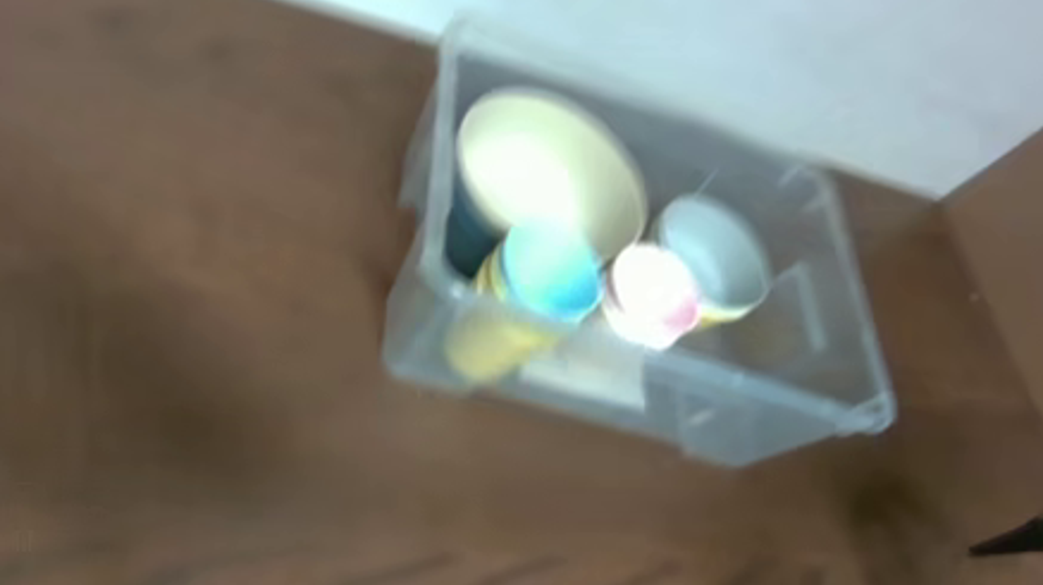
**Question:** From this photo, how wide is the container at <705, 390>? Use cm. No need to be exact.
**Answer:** Side to side, the width of the container at <705, 390> is about 27 centimetres.

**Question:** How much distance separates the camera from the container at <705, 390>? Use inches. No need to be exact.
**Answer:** In this image, the depth of the container at <705, 390> is roughly 22 inches.

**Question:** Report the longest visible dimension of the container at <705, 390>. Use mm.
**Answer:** Judging from the image, the container at <705, 390> is about 390 millimetres long.

